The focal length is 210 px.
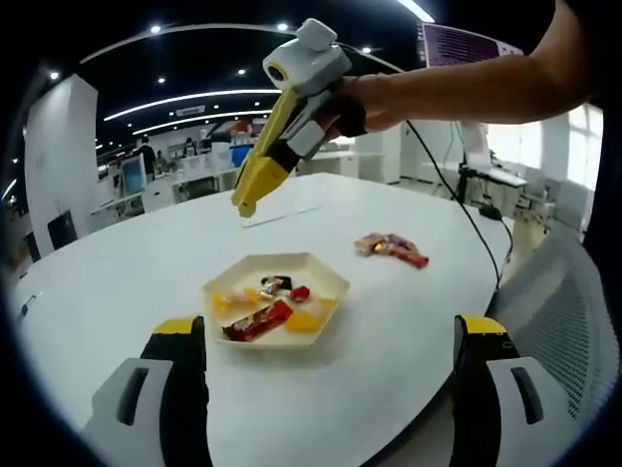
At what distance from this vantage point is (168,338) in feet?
0.21

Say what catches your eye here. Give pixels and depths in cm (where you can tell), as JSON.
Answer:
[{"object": "pale hexagonal plate", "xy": [326, 282], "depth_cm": 32.9}, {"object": "mesh chair", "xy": [571, 310]}]

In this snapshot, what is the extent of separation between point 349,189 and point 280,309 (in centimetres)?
79.9

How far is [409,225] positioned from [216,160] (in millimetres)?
2431

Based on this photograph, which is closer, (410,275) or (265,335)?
(265,335)

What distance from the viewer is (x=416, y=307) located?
0.890 ft

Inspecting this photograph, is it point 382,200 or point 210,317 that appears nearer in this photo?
point 210,317

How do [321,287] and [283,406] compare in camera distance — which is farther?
[321,287]

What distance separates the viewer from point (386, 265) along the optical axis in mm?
381

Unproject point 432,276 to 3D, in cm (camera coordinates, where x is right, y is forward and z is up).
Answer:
(21.7, 33.1, -8.0)

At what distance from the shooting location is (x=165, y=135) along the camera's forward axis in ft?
16.40

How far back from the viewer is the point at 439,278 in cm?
32.2

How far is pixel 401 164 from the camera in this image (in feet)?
16.82

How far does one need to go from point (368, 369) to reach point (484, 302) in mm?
228

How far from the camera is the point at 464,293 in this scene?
0.28 meters

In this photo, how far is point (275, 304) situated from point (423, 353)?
0.20 meters

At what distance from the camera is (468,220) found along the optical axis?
55.7 cm

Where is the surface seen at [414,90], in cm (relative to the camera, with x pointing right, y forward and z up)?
(11.0, 17.1, 15.6)
